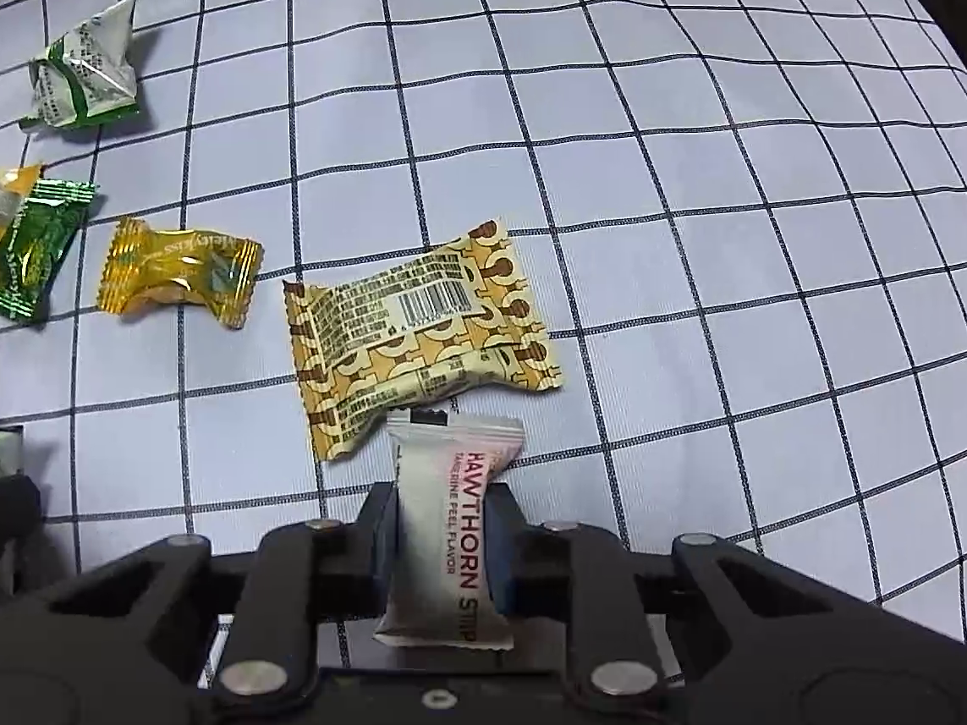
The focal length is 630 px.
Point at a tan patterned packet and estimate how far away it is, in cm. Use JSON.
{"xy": [448, 321], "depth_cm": 17.2}
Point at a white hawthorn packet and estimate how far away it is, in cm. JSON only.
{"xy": [438, 603], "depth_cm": 12.9}
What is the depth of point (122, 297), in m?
0.185
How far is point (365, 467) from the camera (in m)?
0.177
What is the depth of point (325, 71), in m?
0.227
